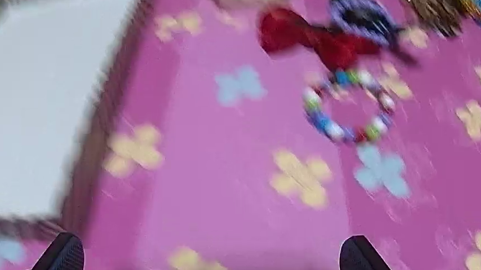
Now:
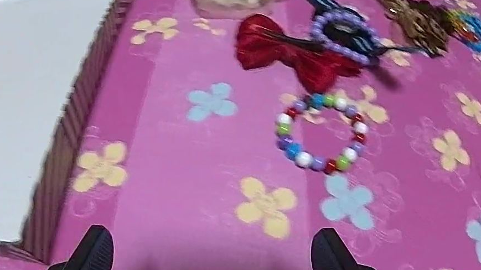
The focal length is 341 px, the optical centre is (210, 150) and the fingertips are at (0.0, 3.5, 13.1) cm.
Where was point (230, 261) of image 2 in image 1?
[269, 233]
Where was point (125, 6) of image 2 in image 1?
[148, 6]
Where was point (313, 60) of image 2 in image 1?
[334, 43]
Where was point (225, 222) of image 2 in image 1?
[262, 195]
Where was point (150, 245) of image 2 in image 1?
[188, 220]
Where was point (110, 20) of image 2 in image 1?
[135, 17]
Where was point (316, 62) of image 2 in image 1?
[338, 45]
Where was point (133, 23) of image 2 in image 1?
[157, 21]
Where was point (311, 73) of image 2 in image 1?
[334, 55]
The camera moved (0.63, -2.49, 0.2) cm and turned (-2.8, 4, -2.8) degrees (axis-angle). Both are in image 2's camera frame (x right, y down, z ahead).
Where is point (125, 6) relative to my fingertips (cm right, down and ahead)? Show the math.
In image 1: (148, 6)
Lens distortion: large, but it mostly cancels out here
Without the rotation = (148, 6) rotated by (2.8, -4, 2.8) degrees = (129, -20)
Parallax in y = -20 − 6 = -26 px
Pixels from centre = -20 − 150 = -170 px
Depth = (focal length × move down − pixels from centre × move ahead) ÷ parallax = (341 × (-2.49) − (-170) × 0.2) ÷ (-26) = (-849.09 − (-34)) ÷ (-26) = -815.09 ÷ (-26) = 31.3 cm
Right of the camera ≈ -8.5 cm
Down from the camera ≈ -14.4 cm
From the fingertips = (right, down, depth) − fingertips = (-8.5, -14.4, 31.3) − (0.0, 3.5, 13.1) = (-8.5, -17.9, 18.2) cm
Between the fingers? no
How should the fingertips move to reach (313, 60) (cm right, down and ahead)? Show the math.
In image 1: (334, 43)
Lens distortion: too large to triangulate
Estimated depth ≈ 25.4 cm
Right of the camera ≈ 8.1 cm
Down from the camera ≈ -7.1 cm
From the fingertips = (right, down, depth) − fingertips = (8.1, -7.1, 25.4) − (0.0, 3.5, 13.1) = (8.1, -10.6, 12.3) cm
Between the fingers? no
